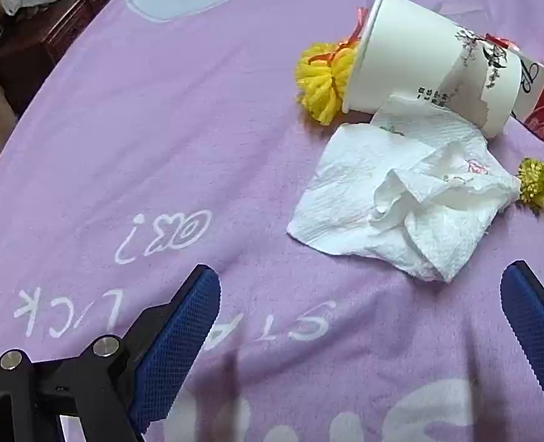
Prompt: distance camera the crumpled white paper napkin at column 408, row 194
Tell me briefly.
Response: 5.6 inches.

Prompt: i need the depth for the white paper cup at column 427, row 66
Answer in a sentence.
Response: I'd say 5.9 inches.

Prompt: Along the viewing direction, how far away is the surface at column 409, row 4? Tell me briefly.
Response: Roughly 6.1 inches from the viewpoint.

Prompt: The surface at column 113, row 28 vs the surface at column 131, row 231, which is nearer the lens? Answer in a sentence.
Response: The surface at column 131, row 231 is nearer the lens.

